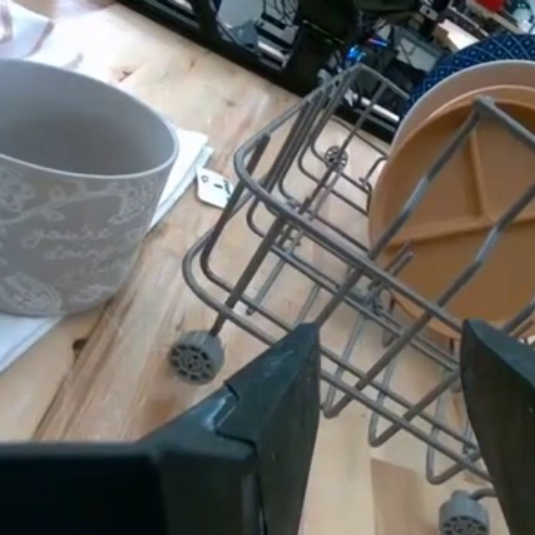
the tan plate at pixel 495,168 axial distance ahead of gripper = 0.28 meters
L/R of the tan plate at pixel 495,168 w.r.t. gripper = Right
